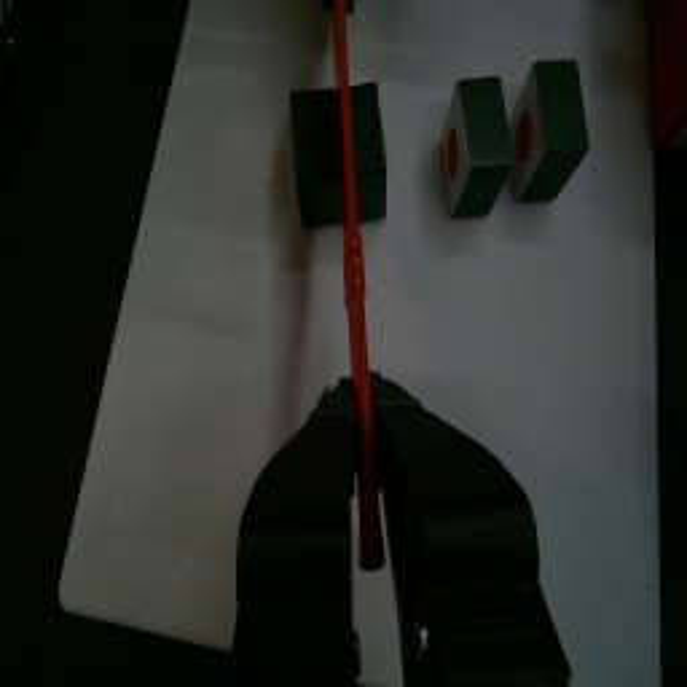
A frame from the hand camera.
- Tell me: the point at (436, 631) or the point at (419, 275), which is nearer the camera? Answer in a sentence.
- It's the point at (436, 631).
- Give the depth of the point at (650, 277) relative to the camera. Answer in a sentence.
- It's about 21.6 cm away.
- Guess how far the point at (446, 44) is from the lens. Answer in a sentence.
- The camera is 24.4 cm from the point at (446, 44).
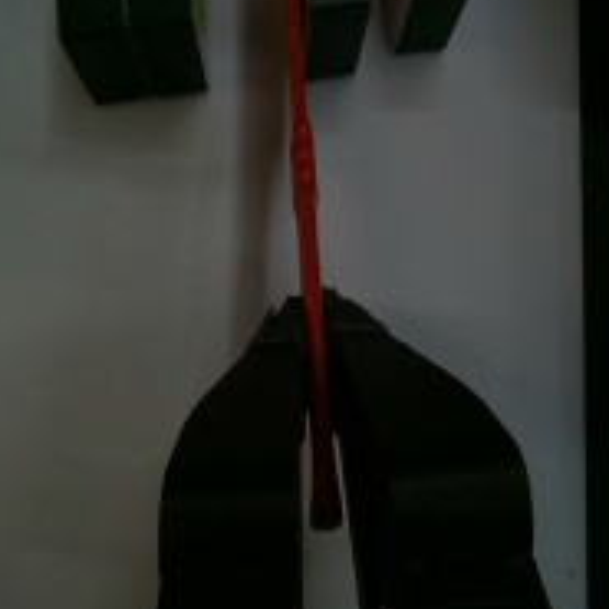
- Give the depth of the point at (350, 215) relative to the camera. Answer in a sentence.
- It's about 18.9 cm away.
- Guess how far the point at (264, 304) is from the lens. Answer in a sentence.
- The camera is 18.4 cm from the point at (264, 304).
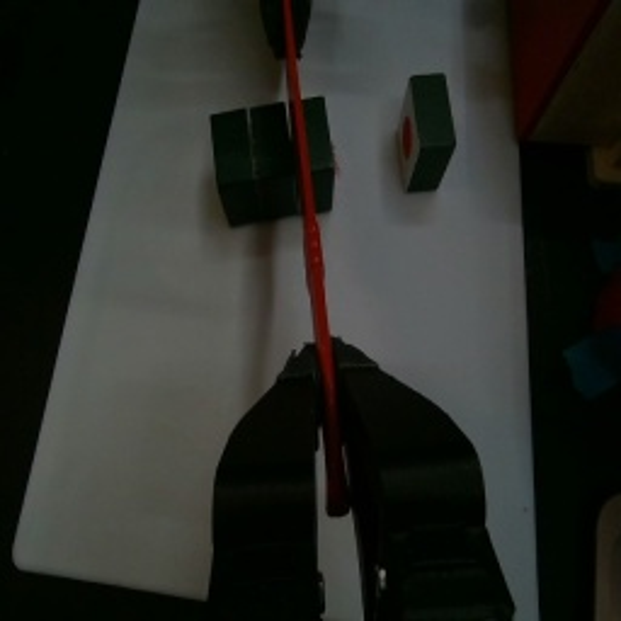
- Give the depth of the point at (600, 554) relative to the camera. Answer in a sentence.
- It's about 19.3 cm away.
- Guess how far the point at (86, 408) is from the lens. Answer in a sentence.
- The camera is 21.6 cm from the point at (86, 408).
